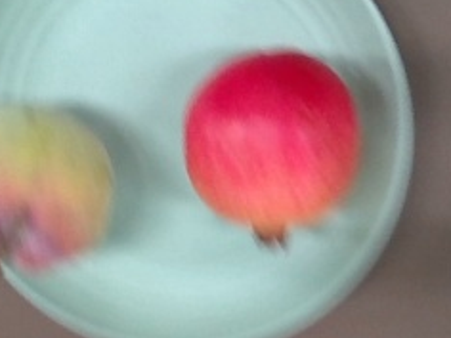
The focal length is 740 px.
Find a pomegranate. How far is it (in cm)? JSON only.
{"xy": [274, 125], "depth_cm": 29.6}
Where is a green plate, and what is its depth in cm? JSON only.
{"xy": [104, 16], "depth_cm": 36.8}
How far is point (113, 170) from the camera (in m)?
0.382
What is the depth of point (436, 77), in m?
0.355
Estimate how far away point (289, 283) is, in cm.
37.3
